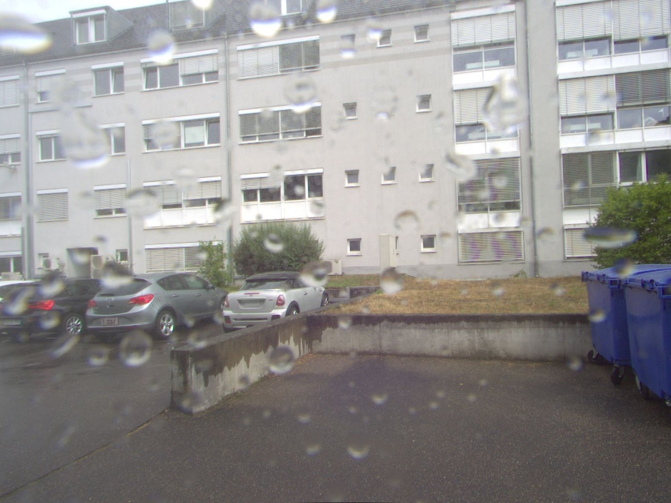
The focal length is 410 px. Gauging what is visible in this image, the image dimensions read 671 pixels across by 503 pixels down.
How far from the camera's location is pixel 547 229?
17359mm

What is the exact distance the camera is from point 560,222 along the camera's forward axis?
1728cm

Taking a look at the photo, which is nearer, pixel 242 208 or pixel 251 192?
pixel 242 208

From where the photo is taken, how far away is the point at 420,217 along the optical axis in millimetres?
18490

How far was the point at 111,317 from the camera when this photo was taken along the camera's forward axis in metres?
9.05

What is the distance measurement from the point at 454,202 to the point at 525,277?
4397mm

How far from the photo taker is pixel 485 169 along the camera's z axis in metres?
17.9

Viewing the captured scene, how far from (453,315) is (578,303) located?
2.75 m

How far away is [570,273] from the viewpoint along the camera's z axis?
17.1 m

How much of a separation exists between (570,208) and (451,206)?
16.2 feet

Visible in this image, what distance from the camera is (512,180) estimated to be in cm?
2017

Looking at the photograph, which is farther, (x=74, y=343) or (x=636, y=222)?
(x=636, y=222)

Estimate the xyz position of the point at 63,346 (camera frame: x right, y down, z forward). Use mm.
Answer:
(-5900, 1979, 9081)

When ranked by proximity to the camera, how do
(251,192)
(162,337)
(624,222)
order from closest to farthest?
(162,337) → (624,222) → (251,192)

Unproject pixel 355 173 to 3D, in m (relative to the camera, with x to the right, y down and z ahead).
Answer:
(0.96, -3.54, 19.45)

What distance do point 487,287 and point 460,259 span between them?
5202 millimetres

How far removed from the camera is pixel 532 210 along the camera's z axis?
57.5 ft

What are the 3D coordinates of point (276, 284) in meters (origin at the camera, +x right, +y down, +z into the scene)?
(-1.29, 0.71, 9.06)

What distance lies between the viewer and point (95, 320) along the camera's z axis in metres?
9.12

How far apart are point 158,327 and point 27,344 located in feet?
10.3

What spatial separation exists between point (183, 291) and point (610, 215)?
13.0m

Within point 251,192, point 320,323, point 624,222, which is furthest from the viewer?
point 251,192

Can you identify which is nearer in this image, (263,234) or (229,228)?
(263,234)
